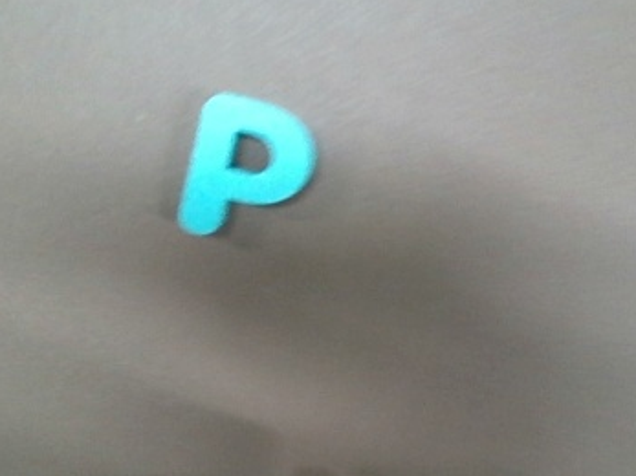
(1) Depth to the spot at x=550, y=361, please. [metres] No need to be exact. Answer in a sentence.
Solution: The spot at x=550, y=361 sits 0.17 metres from the camera.
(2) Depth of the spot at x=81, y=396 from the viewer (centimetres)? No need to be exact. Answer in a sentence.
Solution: Relative to the camera, the spot at x=81, y=396 sits at a depth of 17 centimetres.
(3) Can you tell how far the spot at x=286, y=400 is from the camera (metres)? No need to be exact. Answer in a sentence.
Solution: Relative to the camera, the spot at x=286, y=400 sits at a depth of 0.17 metres.
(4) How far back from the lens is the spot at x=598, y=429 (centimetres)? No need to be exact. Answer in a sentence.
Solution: The range from the camera to the spot at x=598, y=429 is 17 centimetres.
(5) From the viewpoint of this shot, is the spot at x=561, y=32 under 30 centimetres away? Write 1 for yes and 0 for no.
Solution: 1
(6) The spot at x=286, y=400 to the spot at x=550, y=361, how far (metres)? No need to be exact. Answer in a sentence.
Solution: The distance separating the spot at x=286, y=400 and the spot at x=550, y=361 is roughly 0.07 metres.
